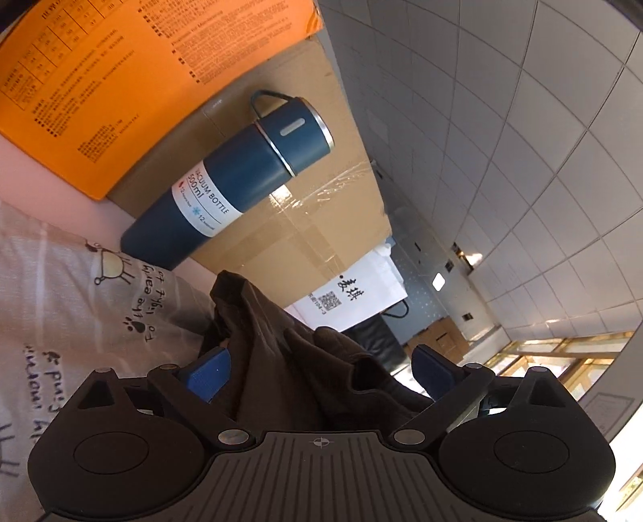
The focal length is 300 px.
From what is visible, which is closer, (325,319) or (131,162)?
(131,162)

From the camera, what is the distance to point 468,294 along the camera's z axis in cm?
490.9

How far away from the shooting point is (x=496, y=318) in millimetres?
4485

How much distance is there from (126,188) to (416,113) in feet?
11.74

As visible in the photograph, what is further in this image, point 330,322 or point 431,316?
point 431,316

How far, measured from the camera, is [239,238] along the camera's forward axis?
0.40 m

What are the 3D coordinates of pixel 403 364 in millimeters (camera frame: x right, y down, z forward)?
(447, 492, 1587)

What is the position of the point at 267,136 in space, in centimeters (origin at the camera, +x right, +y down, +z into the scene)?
(-4.7, -11.6, 22.7)

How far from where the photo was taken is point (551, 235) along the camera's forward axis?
2.13 meters

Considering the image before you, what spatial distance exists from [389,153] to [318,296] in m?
4.62

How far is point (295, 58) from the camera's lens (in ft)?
0.77

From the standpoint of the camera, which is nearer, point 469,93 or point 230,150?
point 230,150

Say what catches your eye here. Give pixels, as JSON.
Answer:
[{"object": "brown garment", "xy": [289, 370]}, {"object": "printed cloth", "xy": [60, 305]}]

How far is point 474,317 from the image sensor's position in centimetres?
486.0

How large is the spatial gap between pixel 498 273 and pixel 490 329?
1491mm

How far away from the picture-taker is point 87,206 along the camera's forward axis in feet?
0.71

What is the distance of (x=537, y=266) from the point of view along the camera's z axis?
103.15 inches

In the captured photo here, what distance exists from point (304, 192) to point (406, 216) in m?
5.50
